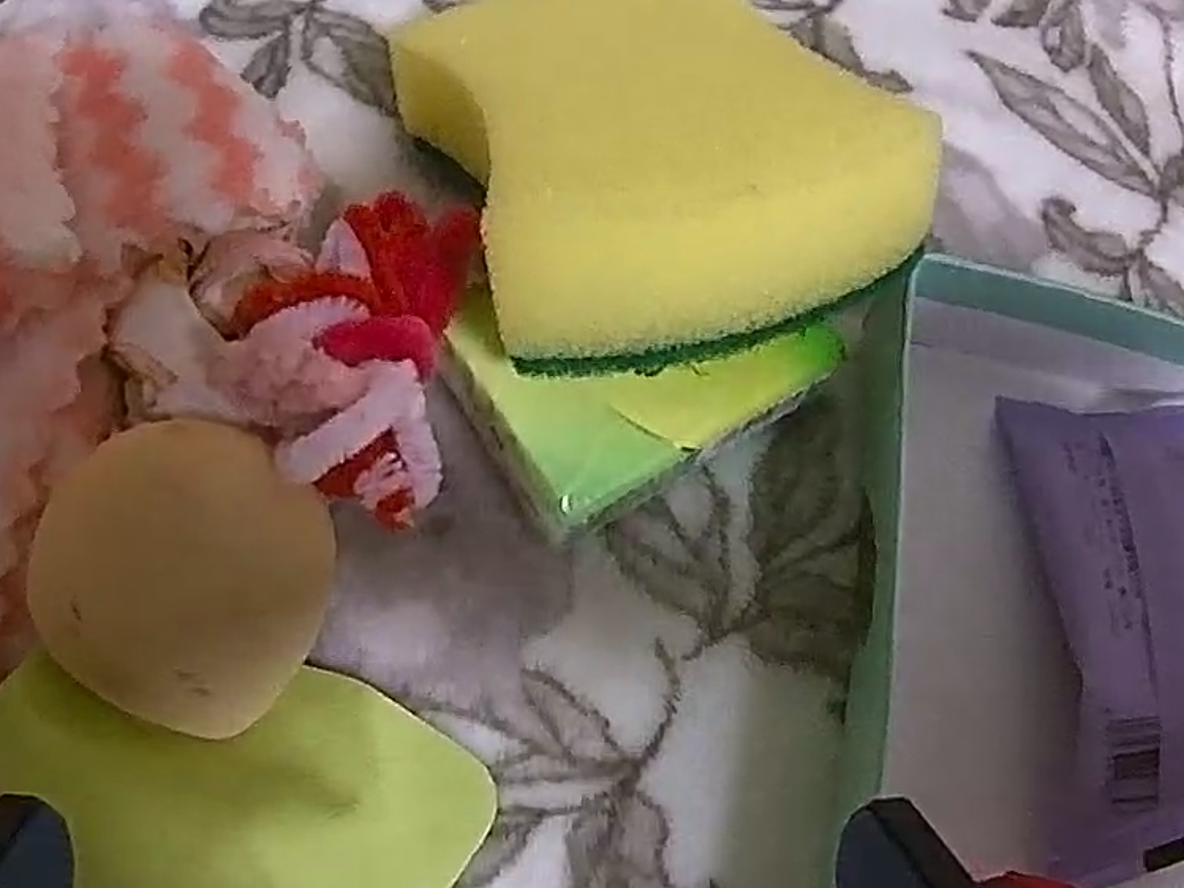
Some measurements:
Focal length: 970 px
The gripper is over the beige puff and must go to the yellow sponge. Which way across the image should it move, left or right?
right
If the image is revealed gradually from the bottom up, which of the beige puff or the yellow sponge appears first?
the beige puff
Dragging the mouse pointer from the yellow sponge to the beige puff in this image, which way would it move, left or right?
left
